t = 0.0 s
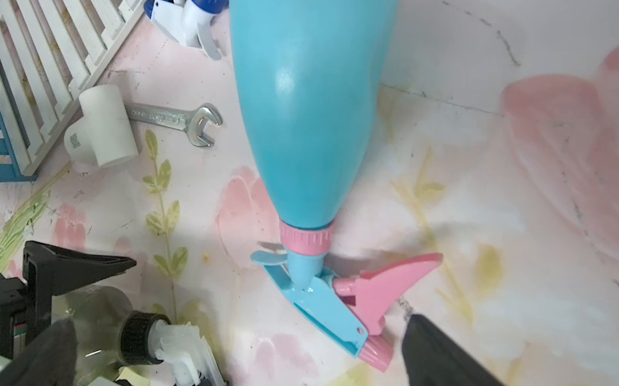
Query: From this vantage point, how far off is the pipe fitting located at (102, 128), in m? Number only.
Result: 0.251
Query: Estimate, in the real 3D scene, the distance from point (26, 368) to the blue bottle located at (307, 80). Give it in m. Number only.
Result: 0.130
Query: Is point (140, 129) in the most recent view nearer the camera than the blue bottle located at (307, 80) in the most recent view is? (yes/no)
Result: No.
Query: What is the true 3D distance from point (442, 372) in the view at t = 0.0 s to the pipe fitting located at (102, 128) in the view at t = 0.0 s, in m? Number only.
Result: 0.268
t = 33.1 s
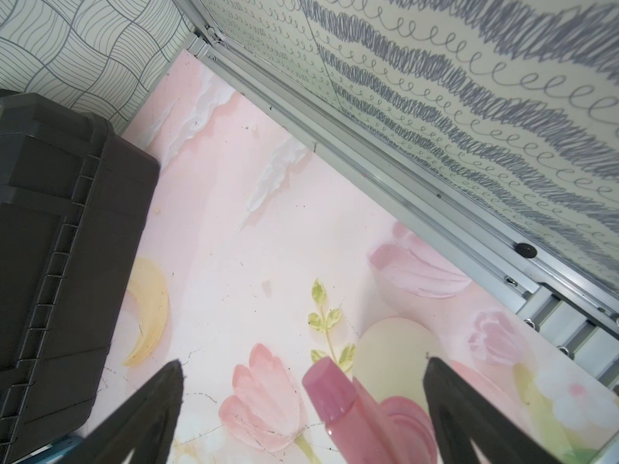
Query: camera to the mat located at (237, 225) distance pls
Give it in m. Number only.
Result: 0.359
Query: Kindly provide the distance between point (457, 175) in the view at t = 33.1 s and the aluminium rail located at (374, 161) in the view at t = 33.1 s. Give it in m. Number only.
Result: 0.094
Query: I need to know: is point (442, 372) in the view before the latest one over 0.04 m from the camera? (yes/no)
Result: Yes.
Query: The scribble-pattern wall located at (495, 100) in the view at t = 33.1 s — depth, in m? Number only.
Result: 0.173
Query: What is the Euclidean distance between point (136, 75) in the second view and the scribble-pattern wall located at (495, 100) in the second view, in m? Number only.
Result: 0.567
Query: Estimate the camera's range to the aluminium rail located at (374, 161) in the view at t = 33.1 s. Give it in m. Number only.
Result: 0.334
